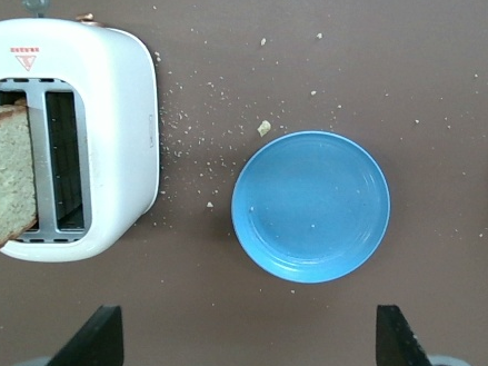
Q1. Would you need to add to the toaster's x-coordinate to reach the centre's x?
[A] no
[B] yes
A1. [B] yes

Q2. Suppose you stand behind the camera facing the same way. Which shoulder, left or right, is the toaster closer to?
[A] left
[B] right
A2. [A] left

